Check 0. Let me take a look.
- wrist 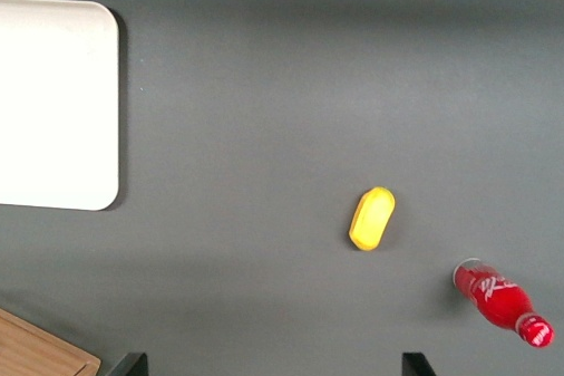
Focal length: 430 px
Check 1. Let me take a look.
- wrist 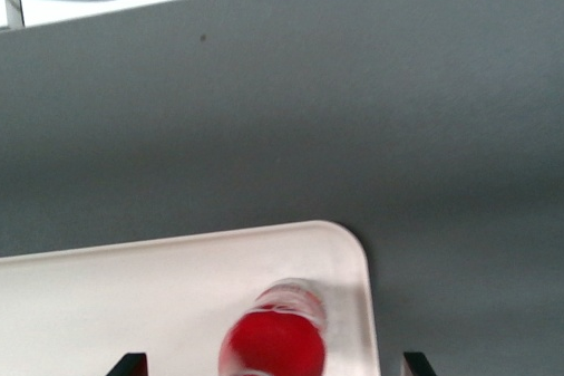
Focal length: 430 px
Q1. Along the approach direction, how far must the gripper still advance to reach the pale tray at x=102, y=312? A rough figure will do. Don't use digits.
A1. Sixteen centimetres.

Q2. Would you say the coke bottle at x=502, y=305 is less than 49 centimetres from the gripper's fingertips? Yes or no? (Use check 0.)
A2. Yes.

